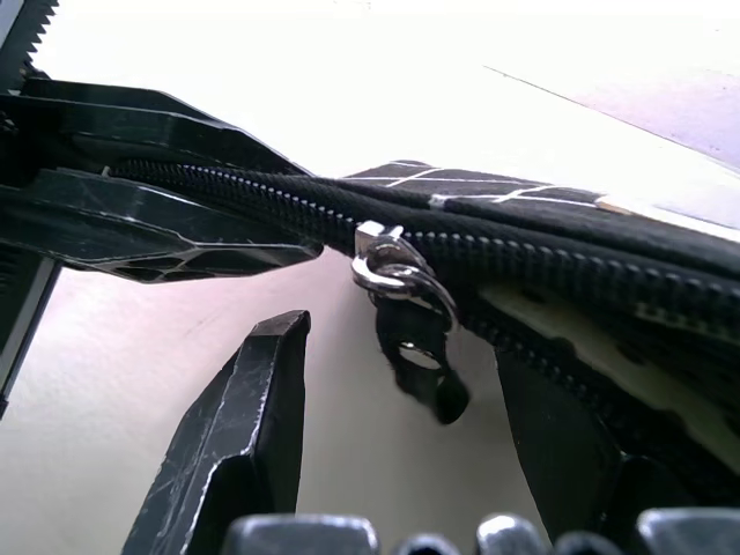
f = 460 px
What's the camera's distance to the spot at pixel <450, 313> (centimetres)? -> About 7.0 cm.
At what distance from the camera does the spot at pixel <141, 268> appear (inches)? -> The spot at pixel <141, 268> sits about 3.4 in away.
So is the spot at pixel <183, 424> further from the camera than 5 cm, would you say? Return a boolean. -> True
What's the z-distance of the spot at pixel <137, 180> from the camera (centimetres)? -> I'd estimate 8.5 cm.
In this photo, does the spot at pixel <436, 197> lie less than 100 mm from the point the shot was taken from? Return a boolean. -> True
